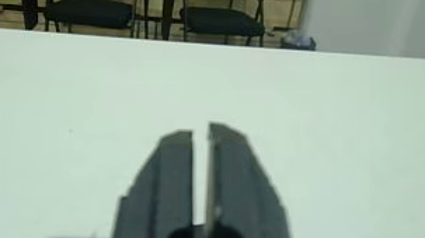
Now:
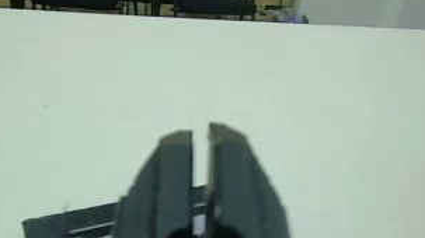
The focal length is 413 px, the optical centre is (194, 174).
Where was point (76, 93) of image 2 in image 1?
[99, 117]
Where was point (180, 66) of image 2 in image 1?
[198, 92]
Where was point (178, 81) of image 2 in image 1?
[197, 108]
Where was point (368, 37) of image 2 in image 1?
[380, 65]
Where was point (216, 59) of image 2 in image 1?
[233, 86]
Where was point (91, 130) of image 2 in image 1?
[115, 157]
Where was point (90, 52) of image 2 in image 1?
[110, 76]
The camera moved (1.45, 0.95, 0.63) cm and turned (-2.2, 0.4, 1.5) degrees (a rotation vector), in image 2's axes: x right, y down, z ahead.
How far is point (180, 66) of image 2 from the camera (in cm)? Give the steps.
Match in image 1: (198, 92)
Lens distortion: small
Without the rotation = (198, 92) rotated by (2.2, -0.4, -1.5) degrees = (193, 75)
Disparity in x = 193 - 180 = 13 px
Pixels from centre = 193 - 194 = -1 px
Depth = (focal length * move right - pixels from centre * move ahead) / disparity = (413 * 1.45 - (-1) * 0.63) / 13 = (598.85 - (-0.63)) / 13 = 599.48 / 13 = 46.1 cm
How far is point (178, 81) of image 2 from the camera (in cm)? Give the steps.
Match in image 1: (197, 108)
Lens distortion: small
Without the rotation = (197, 108) rotated by (2.2, -0.4, -1.5) degrees = (192, 92)
Disparity in x = 192 - 178 = 14 px
Pixels from centre = 192 - 194 = -2 px
Depth = (focal length * move right - pixels from centre * move ahead) / disparity = (413 * 1.45 - (-2) * 0.63) / 14 = (598.85 - (-1.26)) / 14 = 600.11 / 14 = 42.9 cm
